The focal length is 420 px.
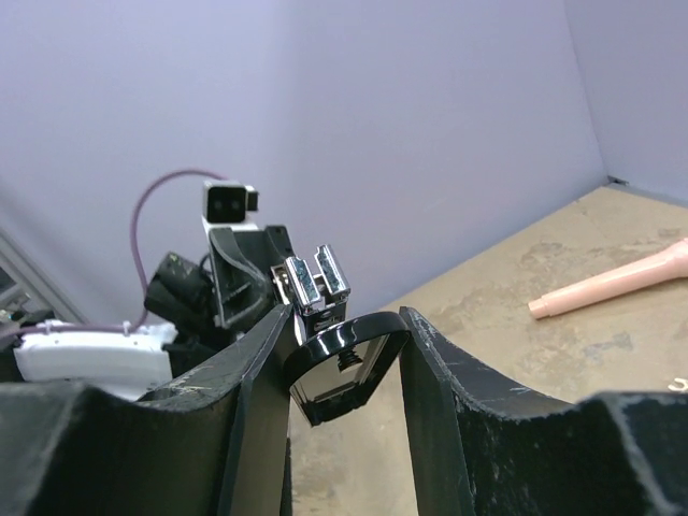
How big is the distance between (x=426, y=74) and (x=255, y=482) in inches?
30.14

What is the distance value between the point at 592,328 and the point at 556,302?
56mm

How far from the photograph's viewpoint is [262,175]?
75.1 cm

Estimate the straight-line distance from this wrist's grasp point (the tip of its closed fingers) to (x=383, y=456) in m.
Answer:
0.443

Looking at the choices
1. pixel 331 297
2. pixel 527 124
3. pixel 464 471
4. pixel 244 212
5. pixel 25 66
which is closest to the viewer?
pixel 464 471

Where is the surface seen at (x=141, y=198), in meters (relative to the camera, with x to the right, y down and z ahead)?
(-0.362, -0.114, 0.721)

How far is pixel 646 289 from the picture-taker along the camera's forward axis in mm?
543

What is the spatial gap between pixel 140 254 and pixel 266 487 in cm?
77.5

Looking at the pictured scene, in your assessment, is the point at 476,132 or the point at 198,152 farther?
the point at 476,132

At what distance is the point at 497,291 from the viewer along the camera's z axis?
0.696 metres

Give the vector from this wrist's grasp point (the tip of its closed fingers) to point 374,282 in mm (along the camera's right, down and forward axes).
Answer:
(46, 18, 708)

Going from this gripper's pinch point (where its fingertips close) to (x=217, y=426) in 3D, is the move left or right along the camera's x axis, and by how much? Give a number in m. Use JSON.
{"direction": "left", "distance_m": 0.017}

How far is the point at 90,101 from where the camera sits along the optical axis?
670 millimetres

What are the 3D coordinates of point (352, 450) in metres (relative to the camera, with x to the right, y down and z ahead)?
(-0.001, 0.249, 0.563)

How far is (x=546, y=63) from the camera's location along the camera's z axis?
758 mm

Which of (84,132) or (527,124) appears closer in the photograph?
(84,132)

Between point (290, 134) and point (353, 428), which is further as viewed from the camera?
point (290, 134)

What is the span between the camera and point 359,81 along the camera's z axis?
28.35 inches

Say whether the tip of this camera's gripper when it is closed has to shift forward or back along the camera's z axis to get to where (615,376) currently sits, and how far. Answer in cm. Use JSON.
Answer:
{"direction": "forward", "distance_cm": 31.4}

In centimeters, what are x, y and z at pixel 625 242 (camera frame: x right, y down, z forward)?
(41.8, -3.4, 64.2)

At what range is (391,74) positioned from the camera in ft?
2.378

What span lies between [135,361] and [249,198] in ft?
0.783

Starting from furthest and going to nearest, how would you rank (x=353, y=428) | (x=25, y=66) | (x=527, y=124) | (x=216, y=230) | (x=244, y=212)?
(x=527, y=124), (x=25, y=66), (x=353, y=428), (x=244, y=212), (x=216, y=230)

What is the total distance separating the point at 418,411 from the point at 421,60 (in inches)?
29.21

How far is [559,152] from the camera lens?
822 mm

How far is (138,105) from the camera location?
2.238 ft

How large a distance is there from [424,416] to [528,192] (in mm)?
839
